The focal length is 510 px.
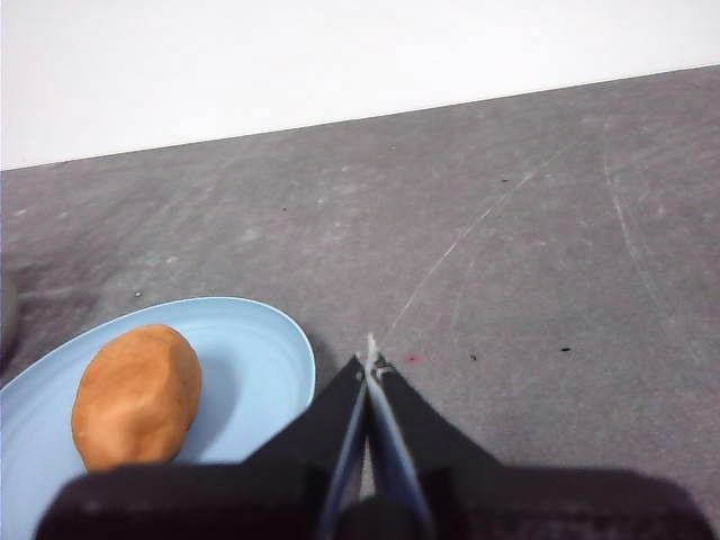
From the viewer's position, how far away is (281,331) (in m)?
0.33

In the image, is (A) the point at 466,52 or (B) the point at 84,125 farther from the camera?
(B) the point at 84,125

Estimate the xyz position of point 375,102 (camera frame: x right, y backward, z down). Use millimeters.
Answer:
(9, -753, -246)

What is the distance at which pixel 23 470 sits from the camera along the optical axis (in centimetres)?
28.0

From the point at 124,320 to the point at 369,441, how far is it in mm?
295

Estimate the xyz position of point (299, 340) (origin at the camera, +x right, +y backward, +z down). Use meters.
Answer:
(-0.042, -0.311, 0.044)

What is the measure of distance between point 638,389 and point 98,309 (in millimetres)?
395

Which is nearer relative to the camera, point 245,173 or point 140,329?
point 140,329

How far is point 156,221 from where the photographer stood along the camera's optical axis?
1.826 feet

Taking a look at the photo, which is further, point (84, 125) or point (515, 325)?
point (84, 125)

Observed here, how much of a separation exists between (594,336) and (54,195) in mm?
687

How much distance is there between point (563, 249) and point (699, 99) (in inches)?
14.56

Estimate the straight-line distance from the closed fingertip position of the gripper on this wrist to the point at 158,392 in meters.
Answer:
0.16

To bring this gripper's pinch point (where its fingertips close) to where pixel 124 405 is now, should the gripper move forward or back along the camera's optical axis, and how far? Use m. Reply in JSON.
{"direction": "forward", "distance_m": 0.104}

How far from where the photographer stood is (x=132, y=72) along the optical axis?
0.75m

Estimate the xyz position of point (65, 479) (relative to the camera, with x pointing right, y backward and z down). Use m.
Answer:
(-0.162, -0.271, 0.113)

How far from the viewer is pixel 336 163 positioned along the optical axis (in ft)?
2.03

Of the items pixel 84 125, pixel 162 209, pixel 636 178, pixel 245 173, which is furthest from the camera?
pixel 84 125

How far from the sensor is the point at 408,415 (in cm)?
9.4

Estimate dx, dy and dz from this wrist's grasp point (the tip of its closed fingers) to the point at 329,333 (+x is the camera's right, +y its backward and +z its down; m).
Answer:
(-0.027, -0.213, 0.019)

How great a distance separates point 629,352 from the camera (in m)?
0.29

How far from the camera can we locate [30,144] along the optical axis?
2.675 ft

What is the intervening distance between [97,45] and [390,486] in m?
0.83

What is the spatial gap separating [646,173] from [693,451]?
302 mm

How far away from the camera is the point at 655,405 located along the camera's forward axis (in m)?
0.26

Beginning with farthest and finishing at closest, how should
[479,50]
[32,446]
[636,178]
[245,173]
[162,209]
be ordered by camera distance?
[479,50], [245,173], [162,209], [636,178], [32,446]

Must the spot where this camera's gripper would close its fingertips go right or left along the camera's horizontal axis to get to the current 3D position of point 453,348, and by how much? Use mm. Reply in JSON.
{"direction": "right", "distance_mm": 53}
